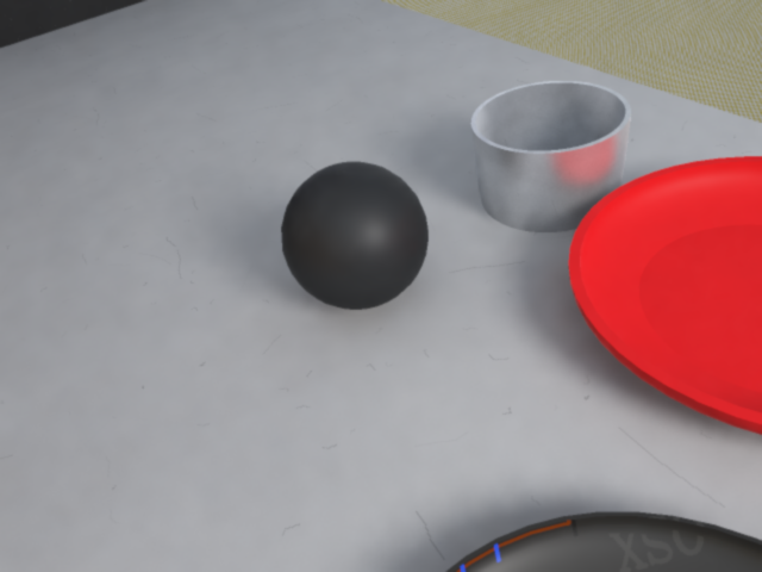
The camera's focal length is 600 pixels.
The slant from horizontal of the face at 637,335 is 20°.
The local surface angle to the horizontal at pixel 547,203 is 87°.
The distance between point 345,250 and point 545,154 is 4 inches.
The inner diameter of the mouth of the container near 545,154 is 3 inches.
